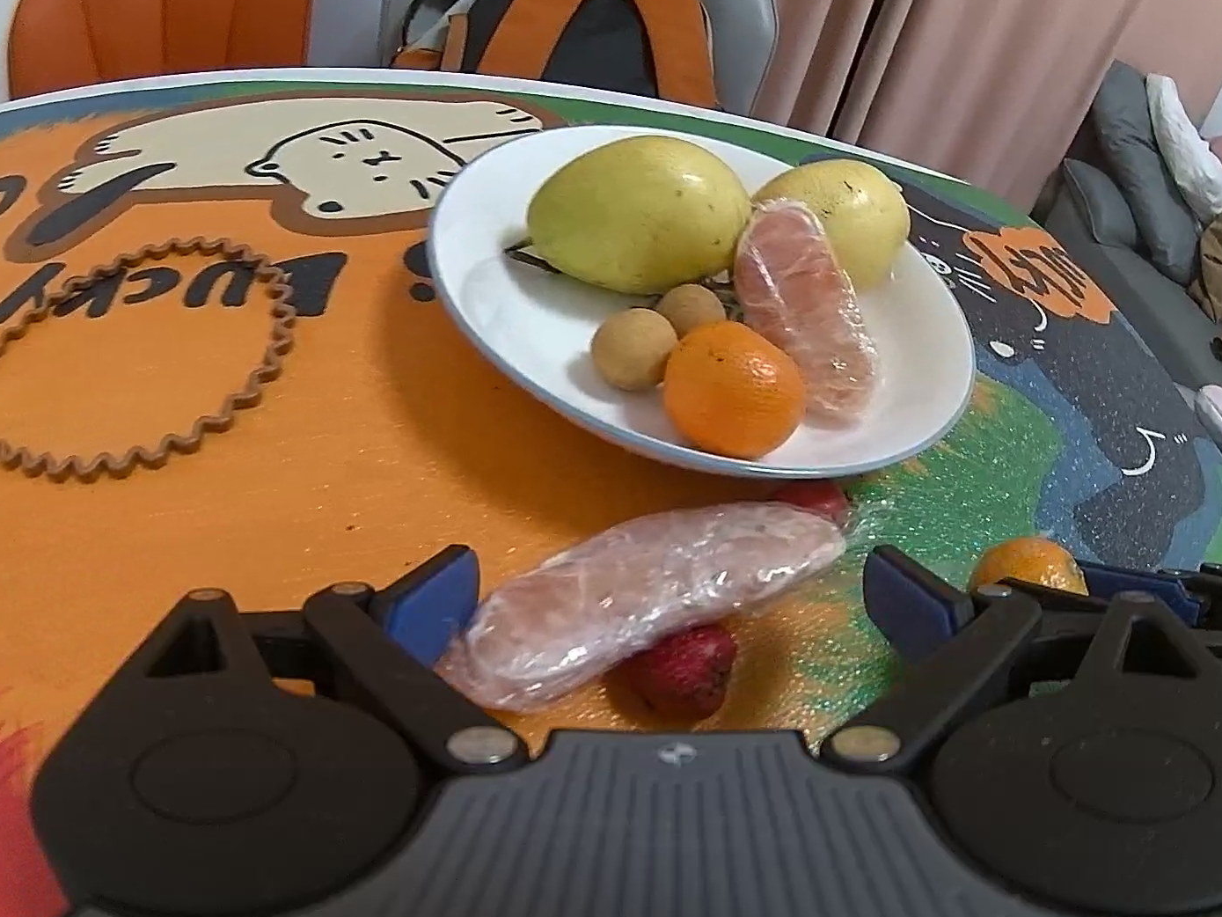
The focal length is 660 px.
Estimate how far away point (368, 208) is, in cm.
26.9
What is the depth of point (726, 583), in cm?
14.2
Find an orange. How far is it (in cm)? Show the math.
Pixel: (732, 392)
Edge pixels: (672, 352), (790, 434)
Size in the image = √((790 − 672)² + (434 − 352)²) = 144 px
True size ≈ 4.2 cm
Depth = focal length × true size / size in the image = 660 × 4.2 / 144 = 19.2 cm
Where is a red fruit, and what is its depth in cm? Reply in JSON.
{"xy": [683, 674], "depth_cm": 13.9}
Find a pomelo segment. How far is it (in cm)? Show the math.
Pixel: (795, 293)
Edge pixels: (754, 214), (855, 419)
Size in the image = √((855 − 754)² + (419 − 214)²) = 229 px
True size ≈ 8.0 cm
Depth = focal length × true size / size in the image = 660 × 8.0 / 229 = 23.1 cm
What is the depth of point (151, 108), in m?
0.302
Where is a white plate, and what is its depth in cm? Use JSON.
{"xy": [531, 321], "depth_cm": 22.4}
